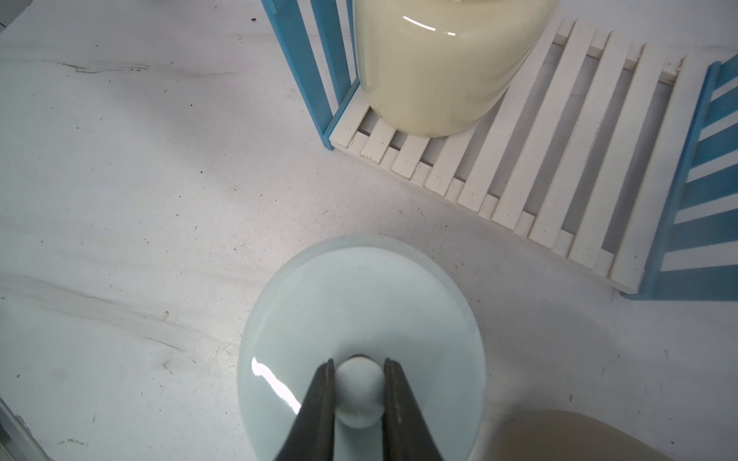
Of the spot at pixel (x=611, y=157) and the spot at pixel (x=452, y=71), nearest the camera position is the spot at pixel (x=452, y=71).
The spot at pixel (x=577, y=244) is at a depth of 20.7 centimetres.
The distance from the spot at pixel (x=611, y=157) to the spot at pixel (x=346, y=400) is 28.2 centimetres.
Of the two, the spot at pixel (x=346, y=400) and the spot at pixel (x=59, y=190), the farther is the spot at pixel (x=59, y=190).
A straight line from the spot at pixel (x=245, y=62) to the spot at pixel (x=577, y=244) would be 36.5 centimetres long.
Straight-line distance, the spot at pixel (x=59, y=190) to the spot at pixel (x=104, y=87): 12.1 centimetres.
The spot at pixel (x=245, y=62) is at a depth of 28.9 centimetres.
